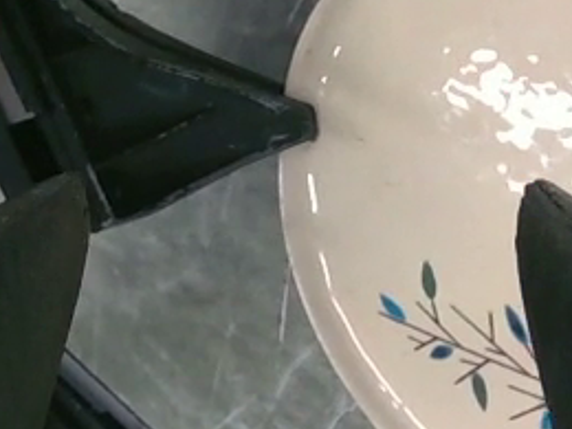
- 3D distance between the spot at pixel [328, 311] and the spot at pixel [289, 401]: 69mm.
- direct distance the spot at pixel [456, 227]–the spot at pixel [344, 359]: 82mm.
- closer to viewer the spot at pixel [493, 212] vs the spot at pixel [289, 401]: The spot at pixel [493, 212].
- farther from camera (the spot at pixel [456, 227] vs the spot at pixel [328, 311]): The spot at pixel [328, 311].
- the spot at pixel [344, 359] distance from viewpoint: 340mm.
